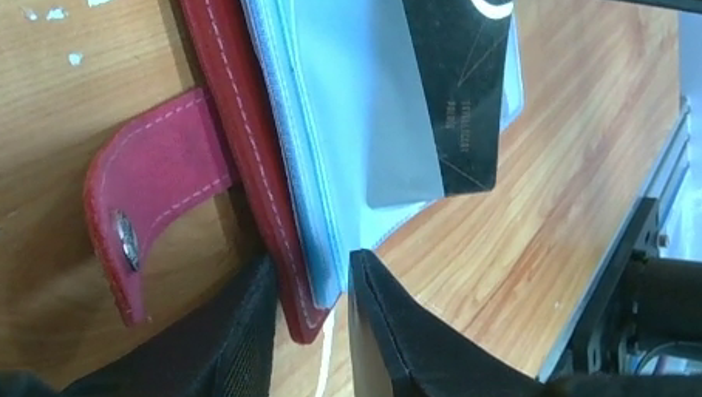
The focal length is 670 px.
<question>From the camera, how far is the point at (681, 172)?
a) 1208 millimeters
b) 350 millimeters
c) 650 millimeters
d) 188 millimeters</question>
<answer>c</answer>
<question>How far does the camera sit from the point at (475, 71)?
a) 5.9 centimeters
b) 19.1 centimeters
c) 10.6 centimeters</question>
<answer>b</answer>
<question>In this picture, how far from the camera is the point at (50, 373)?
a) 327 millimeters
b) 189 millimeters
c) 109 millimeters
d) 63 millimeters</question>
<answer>c</answer>
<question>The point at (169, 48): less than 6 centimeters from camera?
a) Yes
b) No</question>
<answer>b</answer>
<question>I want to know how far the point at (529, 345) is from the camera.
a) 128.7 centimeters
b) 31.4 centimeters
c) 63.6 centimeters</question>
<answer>b</answer>
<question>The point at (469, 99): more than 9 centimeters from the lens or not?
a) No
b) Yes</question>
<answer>b</answer>
